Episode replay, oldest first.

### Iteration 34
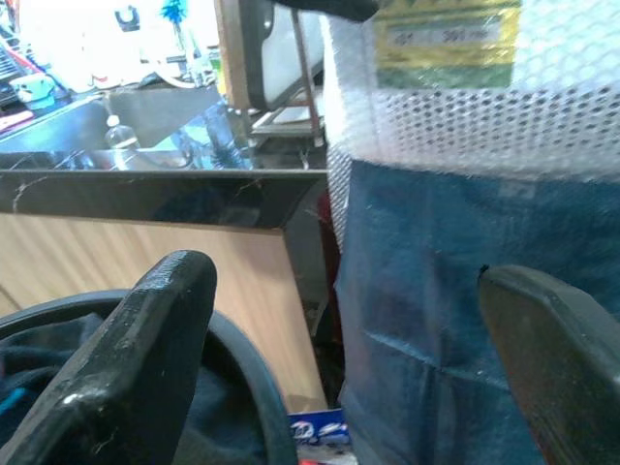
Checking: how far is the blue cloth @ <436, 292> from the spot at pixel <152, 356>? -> 32.6 cm
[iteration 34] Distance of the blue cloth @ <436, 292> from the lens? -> 35.7 cm
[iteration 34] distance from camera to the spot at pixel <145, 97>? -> 106.5 cm

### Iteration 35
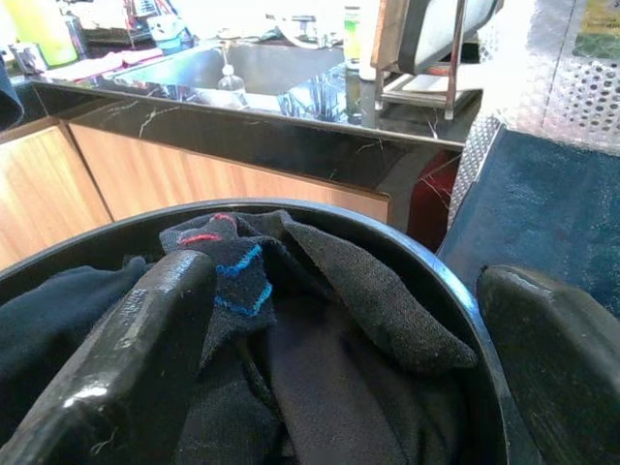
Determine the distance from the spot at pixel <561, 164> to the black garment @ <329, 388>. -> 28.2 cm
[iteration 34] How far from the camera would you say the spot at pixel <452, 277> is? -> 34.0 cm

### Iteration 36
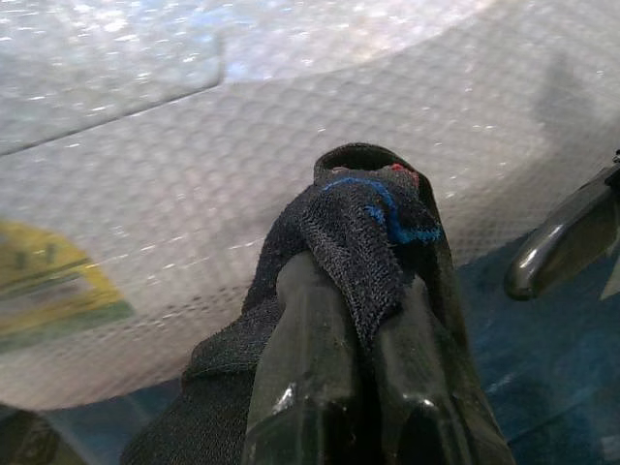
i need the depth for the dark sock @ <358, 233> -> 7.5 cm
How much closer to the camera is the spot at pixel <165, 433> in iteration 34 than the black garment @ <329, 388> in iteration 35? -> 8.3 cm
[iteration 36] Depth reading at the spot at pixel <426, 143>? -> 19.8 cm
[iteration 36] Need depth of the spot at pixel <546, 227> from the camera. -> 16.7 cm
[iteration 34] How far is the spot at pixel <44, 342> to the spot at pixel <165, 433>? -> 17.6 cm
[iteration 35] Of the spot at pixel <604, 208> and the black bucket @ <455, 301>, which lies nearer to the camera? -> the black bucket @ <455, 301>
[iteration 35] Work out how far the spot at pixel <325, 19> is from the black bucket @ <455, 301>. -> 101.9 cm
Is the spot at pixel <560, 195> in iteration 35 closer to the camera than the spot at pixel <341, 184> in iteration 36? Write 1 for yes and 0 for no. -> 0
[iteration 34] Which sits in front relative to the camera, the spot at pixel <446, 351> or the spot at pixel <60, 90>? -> the spot at pixel <446, 351>
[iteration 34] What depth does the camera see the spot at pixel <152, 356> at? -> 6.3 cm
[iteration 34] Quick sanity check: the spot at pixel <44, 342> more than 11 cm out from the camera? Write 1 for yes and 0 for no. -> 1
